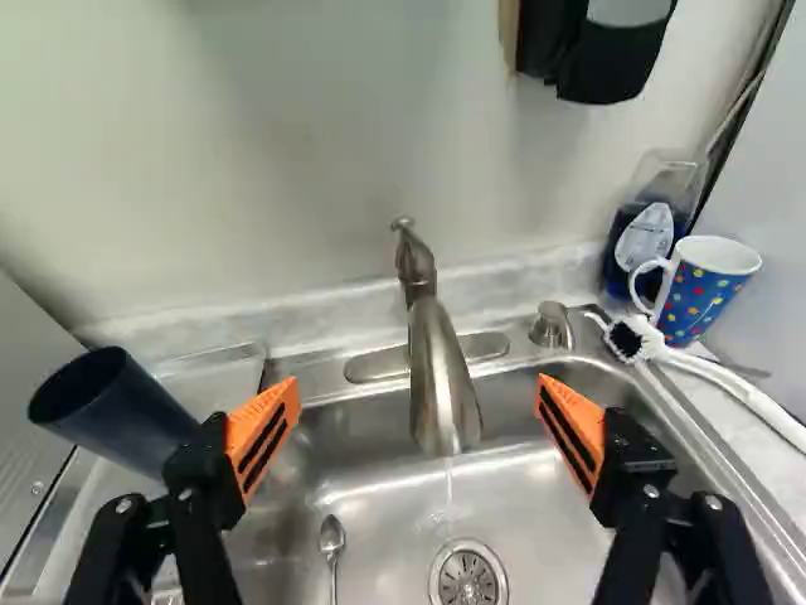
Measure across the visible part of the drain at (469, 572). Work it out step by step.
Actual span ≈ 10.9 cm
Endpoints: (431, 572), (504, 572)
Apparent span = 504 - 431 = 73 px
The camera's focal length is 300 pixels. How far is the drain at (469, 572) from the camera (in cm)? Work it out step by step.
Distance = focal length * actual span / apparent span = 300 * 10.9 / 73 = 44.8 cm
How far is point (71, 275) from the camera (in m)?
0.420
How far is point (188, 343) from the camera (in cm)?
49.0
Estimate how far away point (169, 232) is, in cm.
40.4
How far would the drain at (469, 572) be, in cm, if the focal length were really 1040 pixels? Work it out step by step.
Distance = focal length * actual span / apparent span = 1040 * 10.9 / 73 = 155.3 cm
